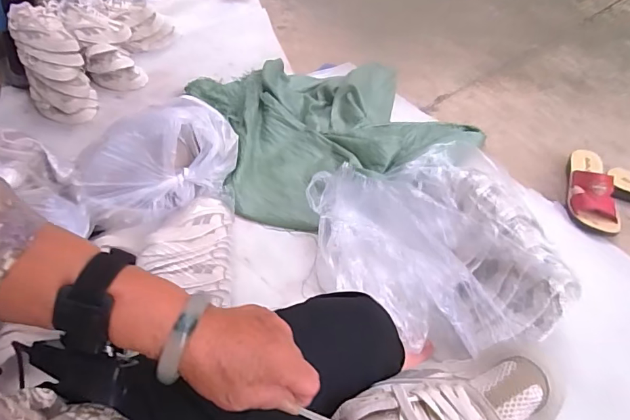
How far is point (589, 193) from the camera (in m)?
0.90
